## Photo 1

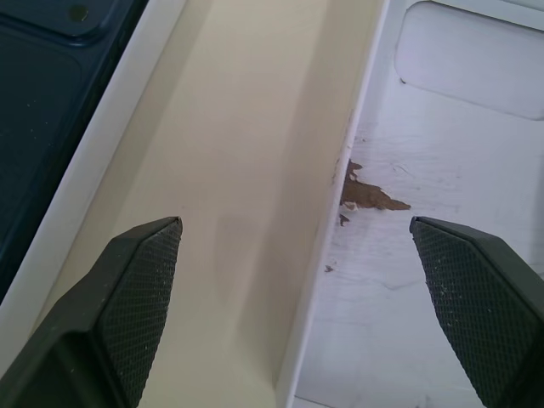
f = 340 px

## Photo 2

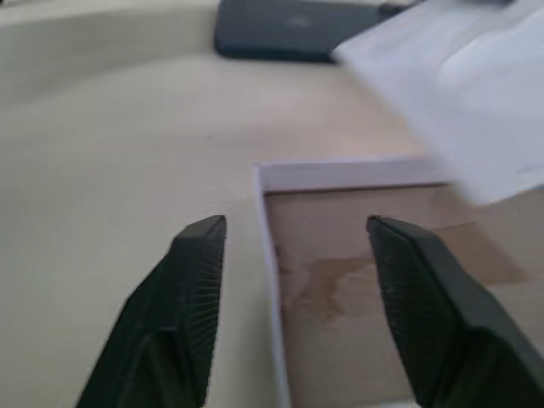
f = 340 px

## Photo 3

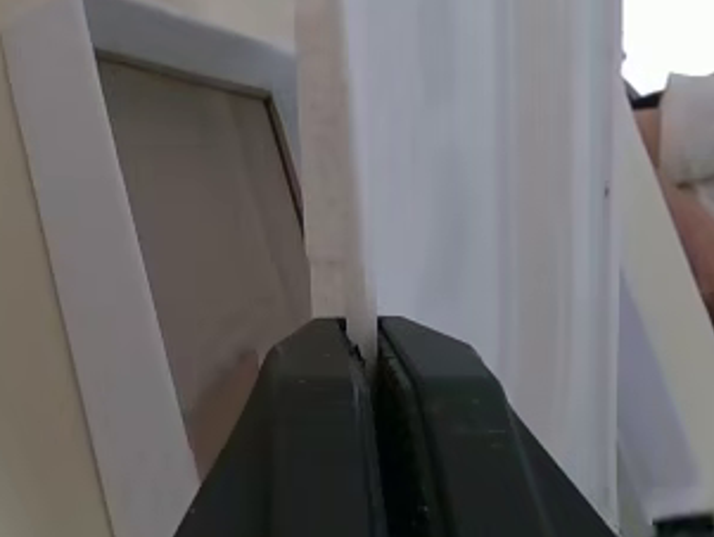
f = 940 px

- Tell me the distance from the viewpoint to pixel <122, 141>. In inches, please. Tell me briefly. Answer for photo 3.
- Looks like 7.6 inches.
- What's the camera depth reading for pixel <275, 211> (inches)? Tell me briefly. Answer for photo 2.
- 5.8 inches or so.
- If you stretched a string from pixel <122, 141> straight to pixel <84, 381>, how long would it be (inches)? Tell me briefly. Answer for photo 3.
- The distance is about 2.2 inches.
